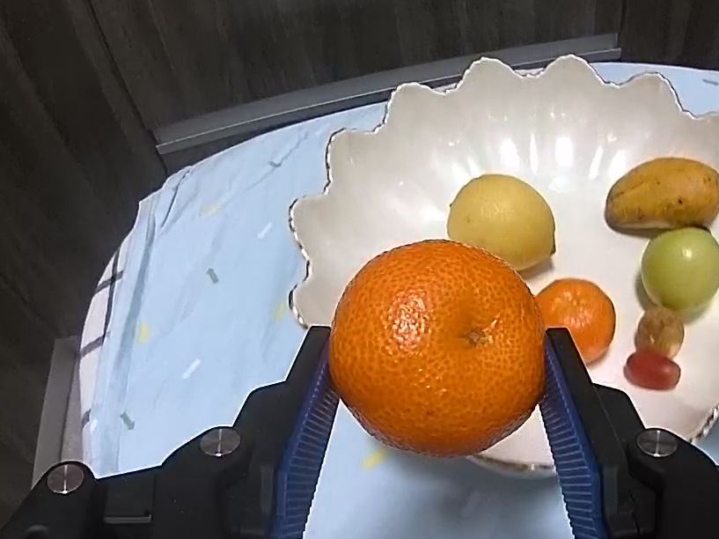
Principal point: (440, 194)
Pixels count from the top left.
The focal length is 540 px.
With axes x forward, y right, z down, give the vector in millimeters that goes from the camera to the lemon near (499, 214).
(293, 34, 5)

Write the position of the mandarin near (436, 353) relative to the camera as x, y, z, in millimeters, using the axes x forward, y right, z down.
(96, 0, 27)

